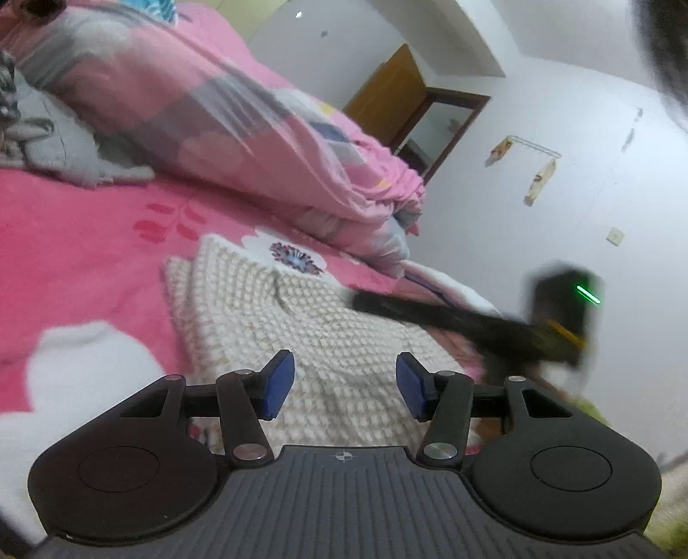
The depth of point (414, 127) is 9 ft.
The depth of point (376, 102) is 8 ft.
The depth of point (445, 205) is 7 ft.
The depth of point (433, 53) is 8 ft.
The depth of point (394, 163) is 3 ft.
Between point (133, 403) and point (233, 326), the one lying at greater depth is point (233, 326).
